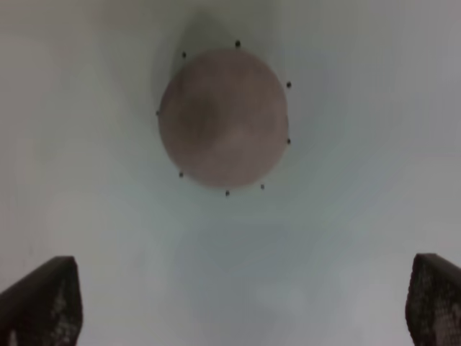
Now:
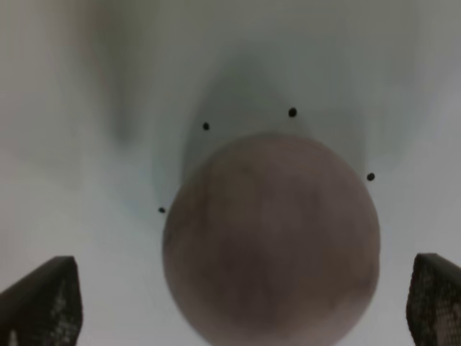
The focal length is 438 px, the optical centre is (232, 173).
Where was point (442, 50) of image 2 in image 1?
[326, 10]
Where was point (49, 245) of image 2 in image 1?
[86, 144]
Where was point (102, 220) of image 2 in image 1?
[121, 126]
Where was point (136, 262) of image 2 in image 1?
[143, 153]
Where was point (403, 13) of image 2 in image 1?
out of view
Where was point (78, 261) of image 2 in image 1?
[106, 154]
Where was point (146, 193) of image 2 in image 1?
[148, 107]
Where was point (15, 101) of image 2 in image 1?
[66, 50]
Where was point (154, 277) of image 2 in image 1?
[155, 163]
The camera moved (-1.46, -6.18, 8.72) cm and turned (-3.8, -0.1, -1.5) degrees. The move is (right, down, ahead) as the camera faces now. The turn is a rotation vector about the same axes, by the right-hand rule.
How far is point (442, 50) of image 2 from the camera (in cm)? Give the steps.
In image 1: (326, 10)
Lens distortion: small
With the camera's turn undone = (326, 10) rotated by (3.8, 0.1, 1.5) degrees = (334, -21)
Disparity in x = 334 − 442 = -108 px
Pixels from centre = 334 − 232 = 102 px
Depth = (focal length × move right − pixels from centre × move ahead) ÷ disparity = (438 × (-1.46) − 102 × 8.72) ÷ (-108) = (-639.48 − 889.44) ÷ (-108) = -1528.92 ÷ (-108) = 14.2 cm
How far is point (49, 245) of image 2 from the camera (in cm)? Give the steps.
In image 1: (86, 144)
Lens distortion: small
With the camera's turn undone = (86, 144) rotated by (3.8, 0.1, 1.5) degrees = (87, 111)
Disparity in y = 111 − 245 = -134 px
Pixels from centre = 111 − 173 = -62 px
Depth = (focal length × move down − pixels from centre × move ahead) ÷ disparity = (438 × (-6.18) − (-62) × 8.72) ÷ (-134) = (-2706.84 − (-540.64)) ÷ (-134) = -2166.2 ÷ (-134) = 16.2 cm
